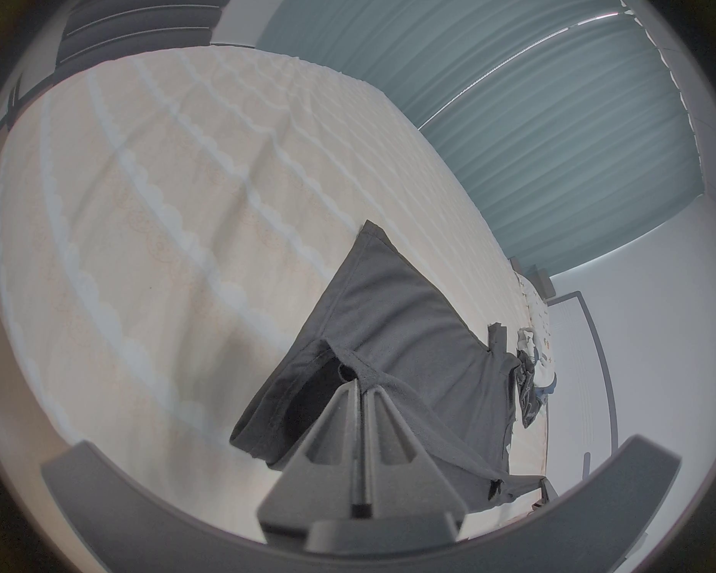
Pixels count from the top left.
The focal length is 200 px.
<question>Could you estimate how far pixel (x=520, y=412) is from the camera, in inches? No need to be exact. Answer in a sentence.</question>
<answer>The camera is separated from pixel (x=520, y=412) by 18 in.</answer>
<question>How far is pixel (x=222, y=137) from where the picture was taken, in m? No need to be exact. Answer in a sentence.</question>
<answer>Pixel (x=222, y=137) lies at roughly 0.16 m from the camera.</answer>
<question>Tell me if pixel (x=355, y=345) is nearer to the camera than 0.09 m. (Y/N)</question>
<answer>N.</answer>
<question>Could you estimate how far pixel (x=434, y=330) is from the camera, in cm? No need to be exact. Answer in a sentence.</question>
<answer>The distance from the camera to pixel (x=434, y=330) is 26 cm.</answer>
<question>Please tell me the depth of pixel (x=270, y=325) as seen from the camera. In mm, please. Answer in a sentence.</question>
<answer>The depth of pixel (x=270, y=325) is 139 mm.</answer>
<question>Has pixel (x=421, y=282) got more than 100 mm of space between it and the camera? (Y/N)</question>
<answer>Y.</answer>
